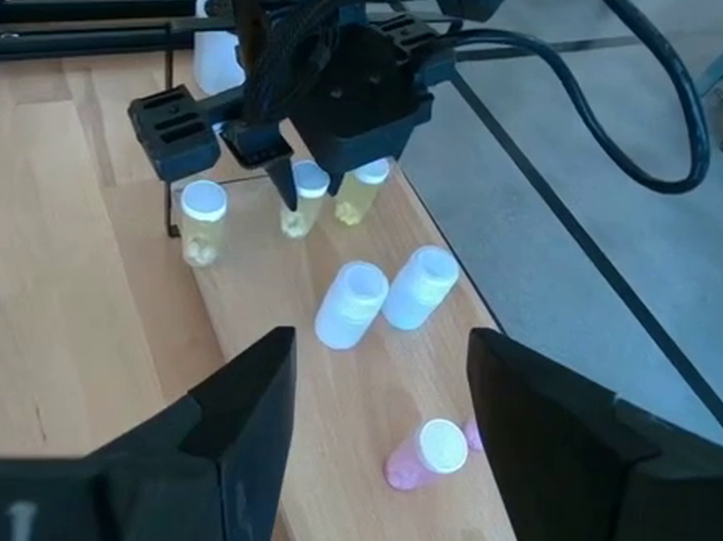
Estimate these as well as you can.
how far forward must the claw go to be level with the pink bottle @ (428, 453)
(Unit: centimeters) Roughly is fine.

12 centimeters in the pointing direction.

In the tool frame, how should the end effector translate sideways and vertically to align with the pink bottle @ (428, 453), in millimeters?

It's 38 millimeters right and 126 millimeters down.

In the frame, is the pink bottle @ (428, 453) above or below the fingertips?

In the frame, the pink bottle @ (428, 453) is below the fingertips.

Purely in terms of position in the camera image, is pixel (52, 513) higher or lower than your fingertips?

Pixel (52, 513) is lower in the camera image.

